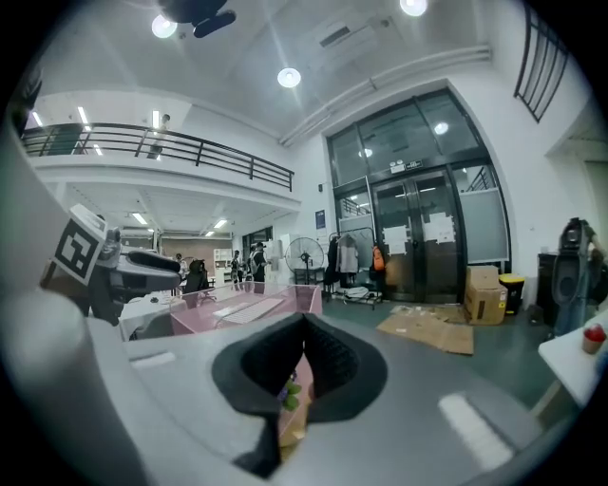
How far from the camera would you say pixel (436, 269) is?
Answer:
Approx. 2.00 m.
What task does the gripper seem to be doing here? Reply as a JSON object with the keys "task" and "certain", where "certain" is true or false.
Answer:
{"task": "holding or reaching for a small item with green on it, seen between the gripper's jaws", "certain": false}
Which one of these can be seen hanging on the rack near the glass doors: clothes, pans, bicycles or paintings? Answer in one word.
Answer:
Clothes
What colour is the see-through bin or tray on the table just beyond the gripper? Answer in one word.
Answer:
Pink
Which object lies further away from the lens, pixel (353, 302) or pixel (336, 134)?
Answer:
Pixel (336, 134).
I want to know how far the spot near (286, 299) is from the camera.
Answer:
Approx. 0.43 m.
